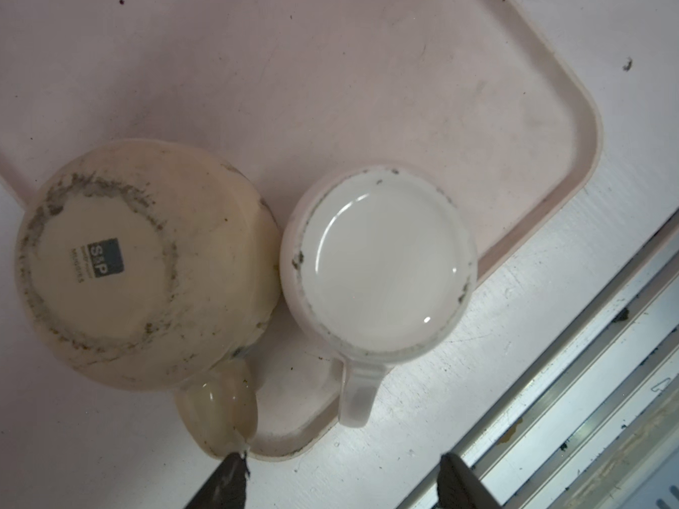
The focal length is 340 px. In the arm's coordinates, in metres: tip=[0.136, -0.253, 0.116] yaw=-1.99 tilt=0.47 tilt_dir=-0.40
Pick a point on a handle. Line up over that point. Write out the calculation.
Handle: at (363, 375)
Spot straight below the gripper: (340, 375)
Gap right in the picture: about 0.008 m
Gap up in the picture: about 0.022 m
Picture right, in the arm's axes = (cos(yaw), sin(yaw)) = (cos(-1.99), sin(-1.99)) = (-0.407, -0.913)
Picture up, in the arm's axes = (-sin(yaw), cos(yaw)) = (0.913, -0.407)
Move = gap right * picture right + gap up * picture up = 0.008 * (-0.407, -0.913) + 0.022 * (0.913, -0.407) = (0.017, -0.016) m
Goal = tip + move = (0.136, -0.253) + (0.017, -0.016) = (0.153, -0.269) m
Length of the move = sqrt(0.017^2 + (-0.016)^2) = 0.023 m
Already lined up (within 0.02 m)? 0.023 >= 0.02, so no
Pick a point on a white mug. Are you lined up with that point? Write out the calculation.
White mug: at (377, 264)
Spot straight below the gripper: (340, 375)
Gap right in the picture: about 0.011 m
Gap up in the picture: about 0.055 m
Picture right, in the arm's axes = (cos(yaw), sin(yaw)) = (cos(-1.99), sin(-1.99)) = (-0.407, -0.913)
Picture up, in the arm's axes = (-sin(yaw), cos(yaw)) = (0.913, -0.407)
Move = gap right * picture right + gap up * picture up = 0.011 * (-0.407, -0.913) + 0.055 * (0.913, -0.407) = (0.046, -0.032) m
Goal = tip + move = (0.136, -0.253) + (0.046, -0.032) = (0.182, -0.285) m
Length of the move = sqrt(0.046^2 + (-0.032)^2) = 0.056 m
Lined up (within 0.02 m)? 0.056 >= 0.02, so no
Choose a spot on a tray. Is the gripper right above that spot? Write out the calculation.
Tray: at (300, 80)
Spot straight below the gripper: (340, 375)
Gap right in the picture: about -0.022 m
Gap up in the picture: about 0.161 m
Picture right, in the arm's axes = (cos(yaw), sin(yaw)) = (cos(-1.99), sin(-1.99)) = (-0.407, -0.913)
Picture up, in the arm's axes = (-sin(yaw), cos(yaw)) = (0.913, -0.407)
Move = gap right * picture right + gap up * picture up = -0.022 * (-0.407, -0.913) + 0.161 * (0.913, -0.407) = (0.156, -0.045) m
Goal = tip + move = (0.136, -0.253) + (0.156, -0.045) = (0.292, -0.298) m
Length of the move = sqrt(0.156^2 + (-0.045)^2) = 0.162 m
Lined up (within 0.02 m)? 0.162 >= 0.02, so no
